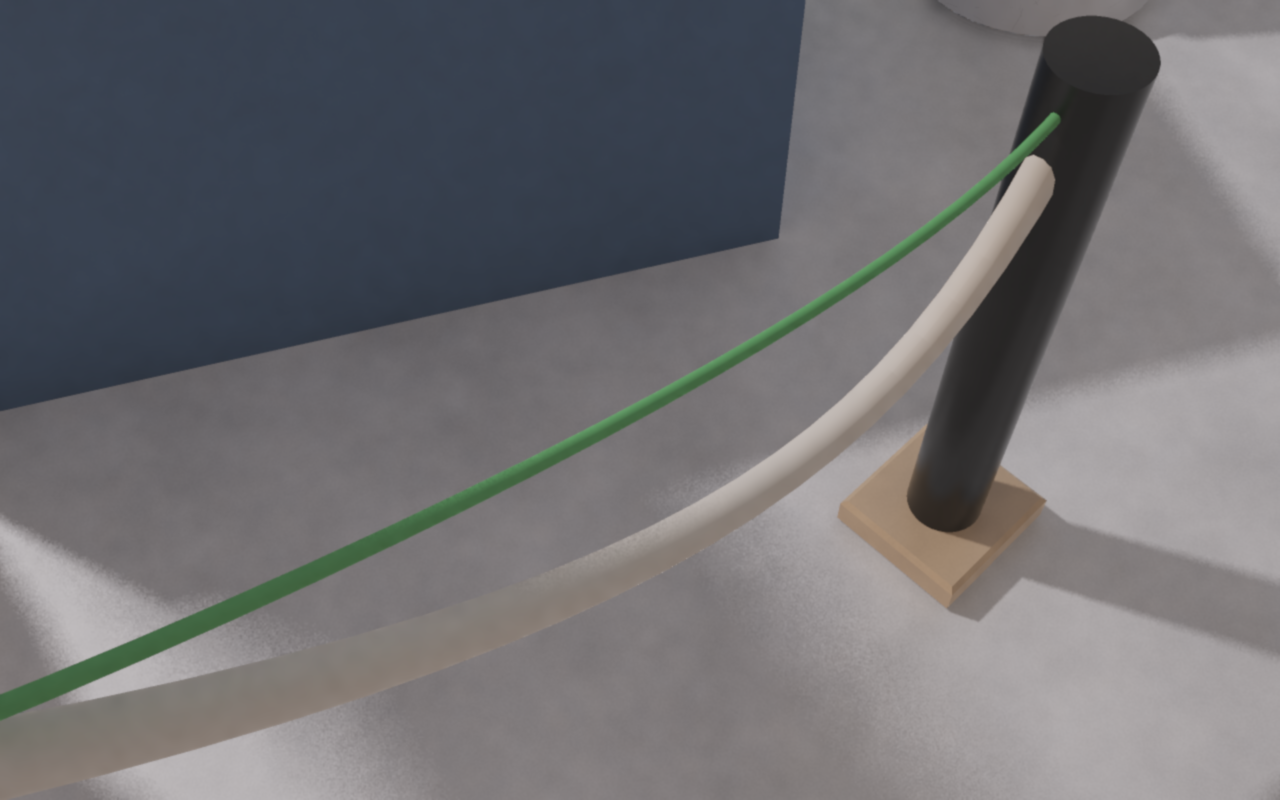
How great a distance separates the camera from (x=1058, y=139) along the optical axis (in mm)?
347

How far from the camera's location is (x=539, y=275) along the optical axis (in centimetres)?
59.3

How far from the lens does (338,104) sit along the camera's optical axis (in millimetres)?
486

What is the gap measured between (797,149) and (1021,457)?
191mm

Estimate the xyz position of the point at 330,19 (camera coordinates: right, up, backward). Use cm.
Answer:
(-10.4, 12.8, -45.5)

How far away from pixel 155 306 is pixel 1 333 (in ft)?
0.193

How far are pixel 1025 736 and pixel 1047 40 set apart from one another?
0.847ft

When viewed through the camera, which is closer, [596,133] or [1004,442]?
[1004,442]

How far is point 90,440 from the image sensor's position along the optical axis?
0.561 metres

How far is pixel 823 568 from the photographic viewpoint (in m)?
0.524

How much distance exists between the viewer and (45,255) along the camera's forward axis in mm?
506

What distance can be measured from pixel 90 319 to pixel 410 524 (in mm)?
361

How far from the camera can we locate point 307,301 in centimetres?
56.6

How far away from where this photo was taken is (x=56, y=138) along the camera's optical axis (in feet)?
1.523

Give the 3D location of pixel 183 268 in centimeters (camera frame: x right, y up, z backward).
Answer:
(-17.9, 5.1, -53.1)

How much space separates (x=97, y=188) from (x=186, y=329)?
0.087 m

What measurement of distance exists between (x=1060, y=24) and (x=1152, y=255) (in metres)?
0.294

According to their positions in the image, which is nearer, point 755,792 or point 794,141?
point 755,792

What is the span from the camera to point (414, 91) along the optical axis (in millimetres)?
490

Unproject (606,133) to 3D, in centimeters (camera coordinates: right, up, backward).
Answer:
(-1.3, 10.5, -53.4)

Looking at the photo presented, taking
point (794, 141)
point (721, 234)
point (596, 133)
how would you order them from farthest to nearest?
point (794, 141) > point (721, 234) > point (596, 133)

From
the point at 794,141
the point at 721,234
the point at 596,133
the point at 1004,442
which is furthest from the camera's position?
the point at 794,141

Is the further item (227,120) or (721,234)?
(721,234)
